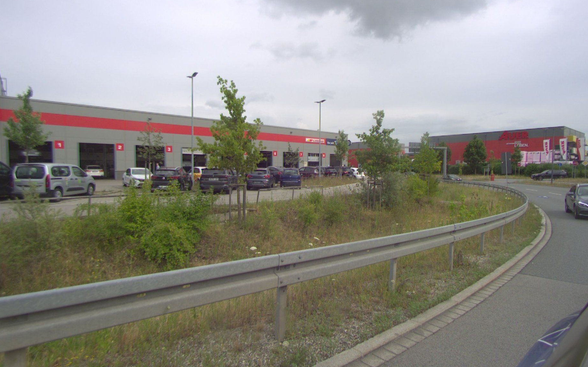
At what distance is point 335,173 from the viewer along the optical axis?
116 ft

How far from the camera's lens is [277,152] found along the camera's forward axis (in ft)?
150

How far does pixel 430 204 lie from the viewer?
2483 cm

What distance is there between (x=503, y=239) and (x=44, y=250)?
43.0 feet

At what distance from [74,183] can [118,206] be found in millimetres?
7816

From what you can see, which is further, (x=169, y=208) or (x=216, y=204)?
(x=216, y=204)

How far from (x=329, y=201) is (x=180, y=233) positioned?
8404mm

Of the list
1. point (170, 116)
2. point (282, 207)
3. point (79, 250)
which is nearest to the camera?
point (79, 250)

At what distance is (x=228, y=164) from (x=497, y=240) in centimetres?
977

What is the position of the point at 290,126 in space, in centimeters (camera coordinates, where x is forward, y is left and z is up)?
(4720, 46, 818)

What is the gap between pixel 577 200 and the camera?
14409 mm

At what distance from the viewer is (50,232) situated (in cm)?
1000

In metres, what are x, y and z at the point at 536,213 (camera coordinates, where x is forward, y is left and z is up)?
(14.88, -11.28, -1.34)

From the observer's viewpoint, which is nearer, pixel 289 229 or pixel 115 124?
pixel 289 229

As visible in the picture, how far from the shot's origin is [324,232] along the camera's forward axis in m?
15.4

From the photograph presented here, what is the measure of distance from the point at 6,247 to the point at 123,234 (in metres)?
3.08

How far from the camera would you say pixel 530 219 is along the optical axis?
1228 cm

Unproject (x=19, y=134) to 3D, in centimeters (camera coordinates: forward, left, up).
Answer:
(1705, 1477, 251)

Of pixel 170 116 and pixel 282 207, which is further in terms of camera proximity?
pixel 170 116

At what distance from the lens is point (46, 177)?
14694mm

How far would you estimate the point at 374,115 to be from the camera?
63.9ft

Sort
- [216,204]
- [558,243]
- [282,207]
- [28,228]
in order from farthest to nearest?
1. [282,207]
2. [216,204]
3. [28,228]
4. [558,243]

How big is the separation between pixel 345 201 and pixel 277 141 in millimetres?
28213
